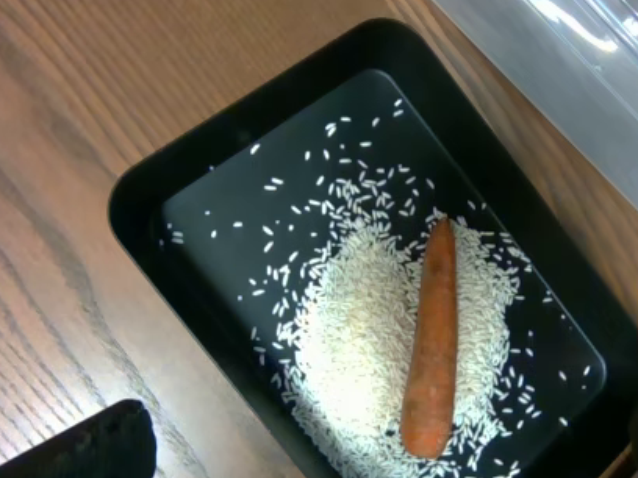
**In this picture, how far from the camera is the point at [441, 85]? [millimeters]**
278 mm

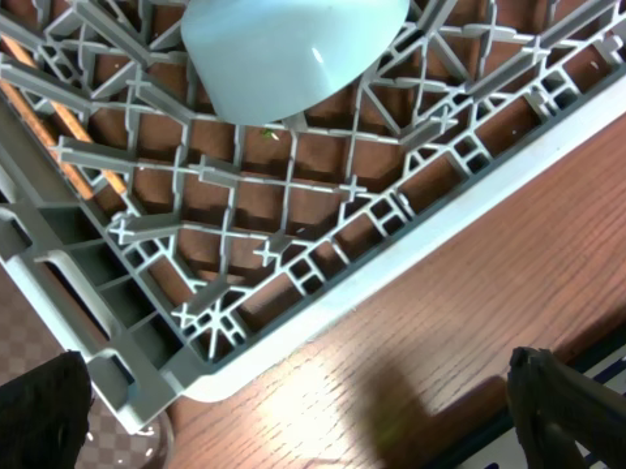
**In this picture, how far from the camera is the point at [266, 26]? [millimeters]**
182 mm

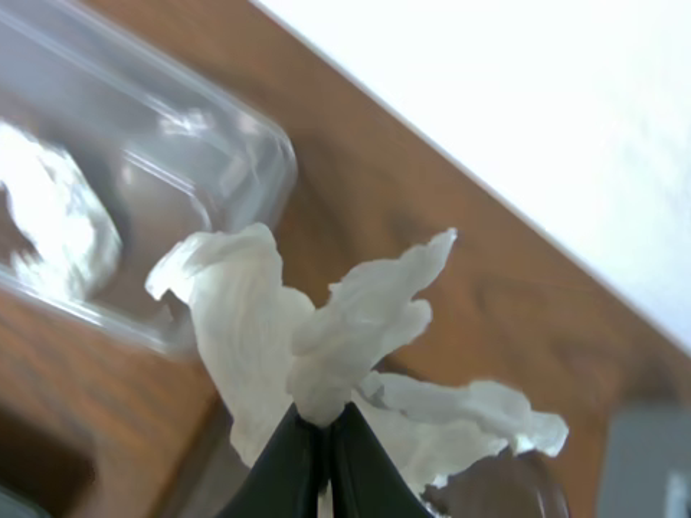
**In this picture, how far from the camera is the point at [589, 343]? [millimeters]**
469 mm

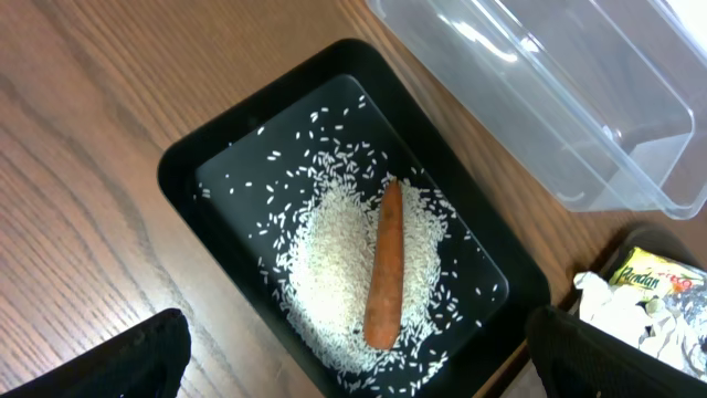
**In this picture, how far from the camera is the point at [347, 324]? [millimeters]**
282 mm

